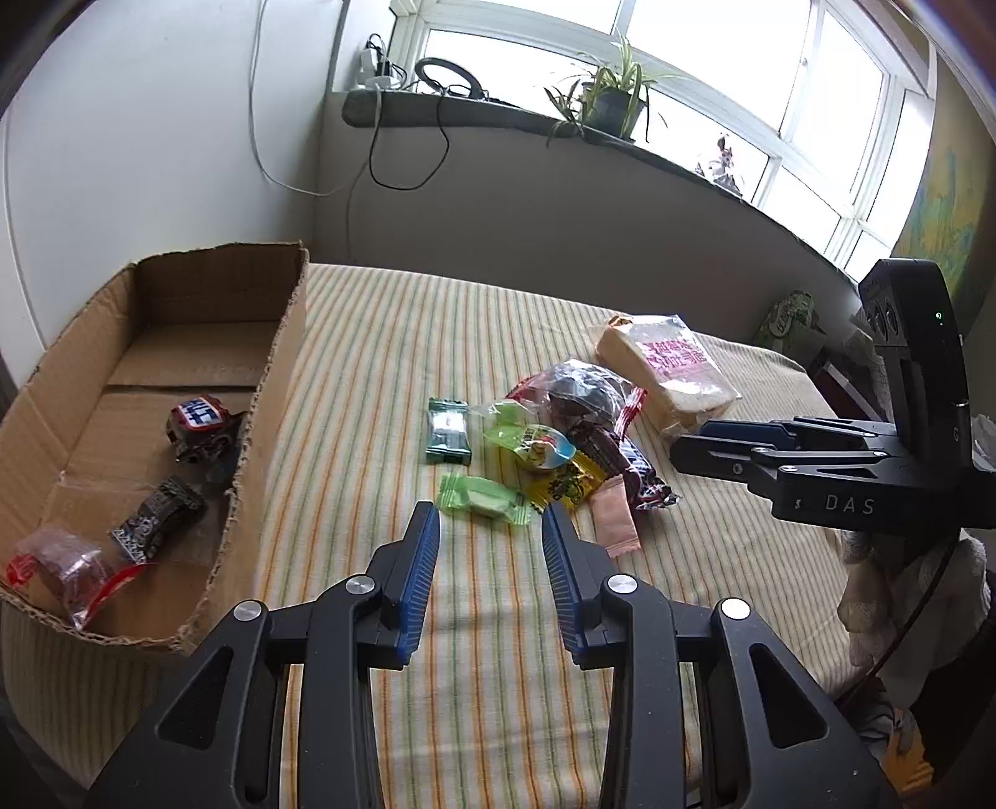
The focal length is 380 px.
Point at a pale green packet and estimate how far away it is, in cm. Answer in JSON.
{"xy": [461, 493], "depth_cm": 18.3}
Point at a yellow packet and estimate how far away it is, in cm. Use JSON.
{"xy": [572, 481], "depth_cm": 19.9}
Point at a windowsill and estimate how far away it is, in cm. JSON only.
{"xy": [403, 107], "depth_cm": 49.0}
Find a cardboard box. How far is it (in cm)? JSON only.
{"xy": [178, 327], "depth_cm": 21.9}
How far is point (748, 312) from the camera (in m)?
0.789
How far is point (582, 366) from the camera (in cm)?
23.5
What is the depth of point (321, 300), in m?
0.284
